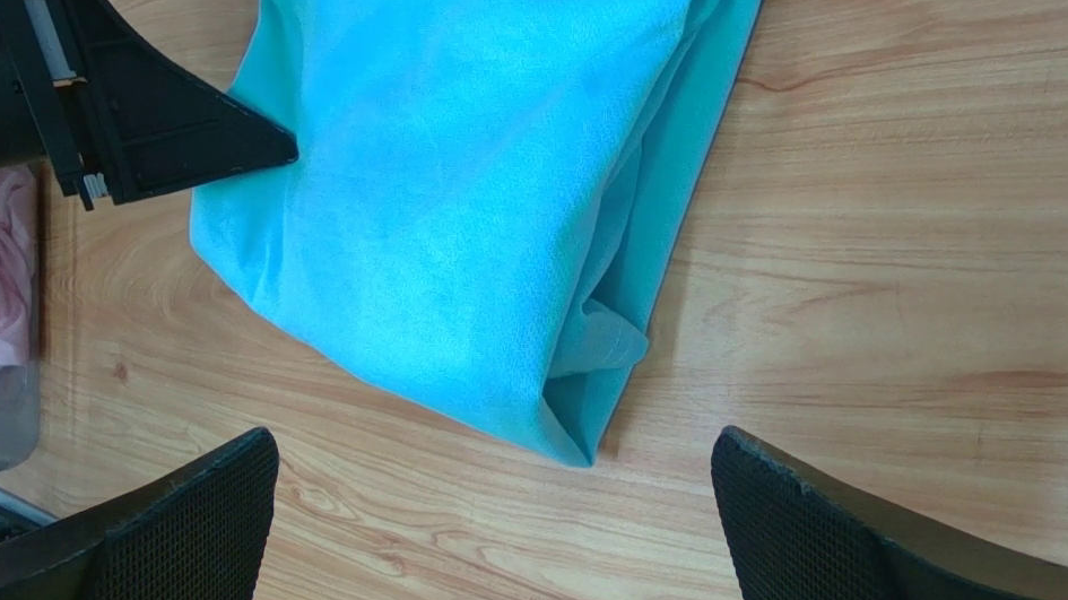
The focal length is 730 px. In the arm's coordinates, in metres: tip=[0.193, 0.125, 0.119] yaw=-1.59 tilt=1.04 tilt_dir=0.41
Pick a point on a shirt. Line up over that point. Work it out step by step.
Shirt: at (467, 181)
Spot straight below the gripper: (699, 403)
Error right in the image ≈ -0.067 m
Error up in the image ≈ 0.076 m
Image right, in the arm's axes = (cos(yaw), sin(yaw)) = (cos(-1.59), sin(-1.59)) = (-0.019, -1.000)
Image up, in the arm's axes = (-sin(yaw), cos(yaw)) = (1.000, -0.019)
Move = error right * image right + error up * image up = -0.067 * (-0.019, -1.000) + 0.076 * (1.000, -0.019) = (0.077, 0.066) m
New position = tip + move = (0.193, 0.125) + (0.077, 0.066) = (0.270, 0.191) m
Distance to move = sqrt(0.077^2 + 0.066^2) = 0.101 m
Lined up to begin with (within 0.02 m)? 0.101 >= 0.02, so no
